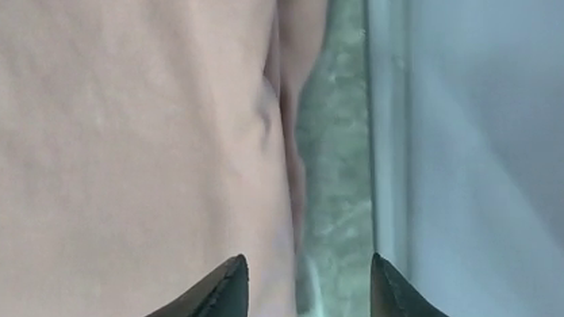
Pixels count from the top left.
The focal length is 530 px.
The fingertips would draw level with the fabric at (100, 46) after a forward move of 8.7 cm.
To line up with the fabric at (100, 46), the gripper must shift left.
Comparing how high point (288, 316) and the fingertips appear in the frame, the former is lower.
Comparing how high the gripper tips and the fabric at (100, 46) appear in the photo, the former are lower.
